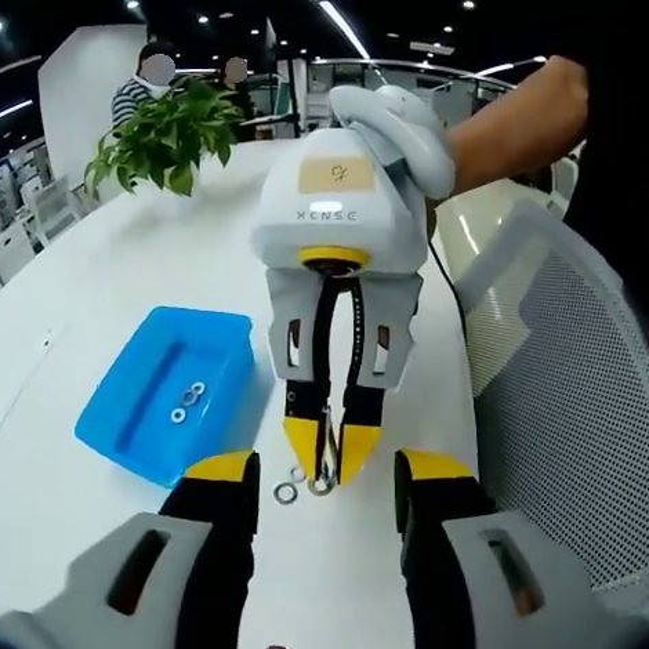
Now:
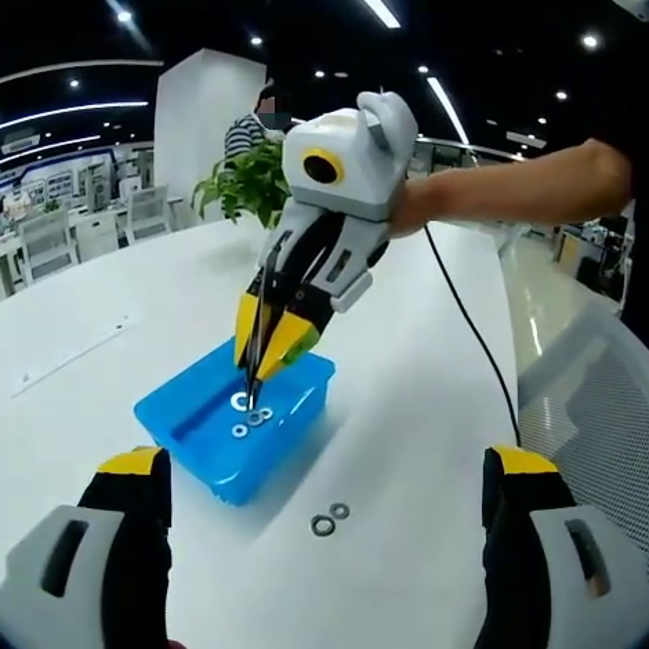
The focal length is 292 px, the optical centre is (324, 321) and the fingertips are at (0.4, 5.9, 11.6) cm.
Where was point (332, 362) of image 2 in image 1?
[247, 317]
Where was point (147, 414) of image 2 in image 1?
[88, 432]
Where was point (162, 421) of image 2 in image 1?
[104, 434]
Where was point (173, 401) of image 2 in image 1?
[109, 407]
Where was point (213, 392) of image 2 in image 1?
[144, 382]
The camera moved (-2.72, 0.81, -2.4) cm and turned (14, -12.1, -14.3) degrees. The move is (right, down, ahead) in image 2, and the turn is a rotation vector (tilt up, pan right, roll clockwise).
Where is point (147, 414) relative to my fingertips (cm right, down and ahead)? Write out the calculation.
Match in image 1: (88, 432)
Lens distortion: too large to triangulate
Depth by eye: about 21.8 cm
Right of the camera: about -16.0 cm
Down from the camera: about 8.4 cm
From the fingertips = (right, down, depth) - fingertips = (-16.0, 8.4, 21.8) - (0.4, 5.9, 11.6) = (-16.4, 2.5, 10.2) cm
Would the fingertips close on that exact spot? no
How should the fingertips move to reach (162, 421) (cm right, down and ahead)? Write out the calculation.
Match in image 1: (104, 434)
Lens distortion: too large to triangulate
Depth by eye: about 23.6 cm
Right of the camera: about -15.5 cm
Down from the camera: about 9.6 cm
From the fingertips = (right, down, depth) - fingertips = (-15.5, 9.6, 23.6) - (0.4, 5.9, 11.6) = (-15.9, 3.7, 12.0) cm
Would the fingertips close on that exact spot? no
